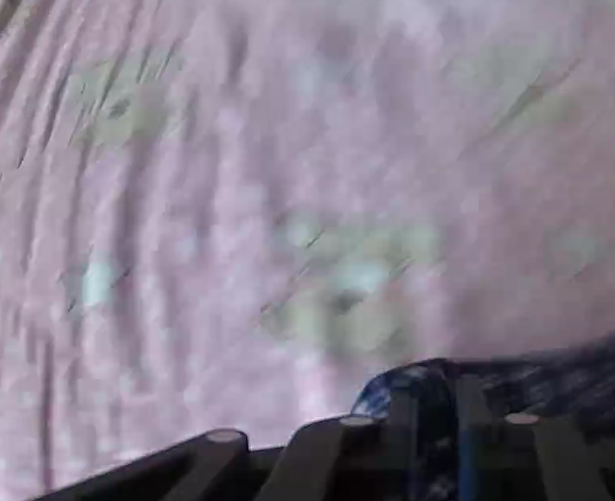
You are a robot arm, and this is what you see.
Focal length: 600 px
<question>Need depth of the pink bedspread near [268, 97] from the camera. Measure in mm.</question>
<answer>239 millimeters</answer>
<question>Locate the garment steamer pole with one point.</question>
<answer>Garment steamer pole not found</answer>
